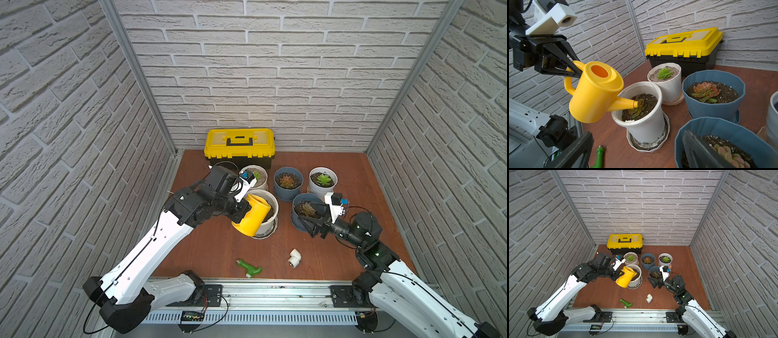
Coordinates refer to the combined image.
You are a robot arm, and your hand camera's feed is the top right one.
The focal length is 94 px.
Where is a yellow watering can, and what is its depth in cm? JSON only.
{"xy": [594, 93], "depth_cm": 18.2}
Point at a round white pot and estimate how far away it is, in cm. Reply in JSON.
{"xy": [648, 127], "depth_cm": 26.3}
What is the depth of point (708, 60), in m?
0.375
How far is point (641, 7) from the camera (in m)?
0.697
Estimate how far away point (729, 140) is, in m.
0.192
